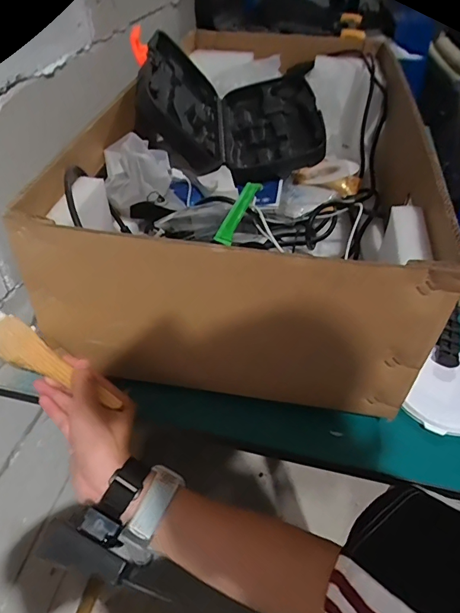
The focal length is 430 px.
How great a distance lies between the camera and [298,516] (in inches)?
45.68

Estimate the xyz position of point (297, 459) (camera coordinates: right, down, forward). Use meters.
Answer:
(0.072, 0.162, 0.458)

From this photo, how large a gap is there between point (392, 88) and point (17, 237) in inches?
29.45

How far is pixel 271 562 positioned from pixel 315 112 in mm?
629

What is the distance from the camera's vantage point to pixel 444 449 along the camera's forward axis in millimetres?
466

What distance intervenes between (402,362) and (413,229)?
0.133 meters

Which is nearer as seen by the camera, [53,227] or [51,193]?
[53,227]

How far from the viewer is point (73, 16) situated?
0.551 metres

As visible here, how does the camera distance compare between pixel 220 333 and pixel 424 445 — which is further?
pixel 424 445

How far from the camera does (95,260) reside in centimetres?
38.6

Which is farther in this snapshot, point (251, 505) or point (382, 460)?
point (251, 505)

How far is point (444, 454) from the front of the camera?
461 millimetres

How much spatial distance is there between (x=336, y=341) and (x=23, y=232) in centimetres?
29.3

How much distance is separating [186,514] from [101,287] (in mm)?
219

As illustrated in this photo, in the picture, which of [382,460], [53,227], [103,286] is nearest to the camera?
[53,227]

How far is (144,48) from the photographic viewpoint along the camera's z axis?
0.618 meters

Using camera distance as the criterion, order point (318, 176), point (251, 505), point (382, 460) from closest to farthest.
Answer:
point (382, 460)
point (318, 176)
point (251, 505)

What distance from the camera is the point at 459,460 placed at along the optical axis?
455mm

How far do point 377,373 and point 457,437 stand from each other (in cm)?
14.6

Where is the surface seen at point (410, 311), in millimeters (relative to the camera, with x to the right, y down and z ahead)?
(149, 4, 357)

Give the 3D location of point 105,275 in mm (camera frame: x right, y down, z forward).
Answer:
(-115, -28, 399)

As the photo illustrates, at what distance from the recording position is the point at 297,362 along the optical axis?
1.382 feet

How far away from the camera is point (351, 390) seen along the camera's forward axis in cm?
44.0
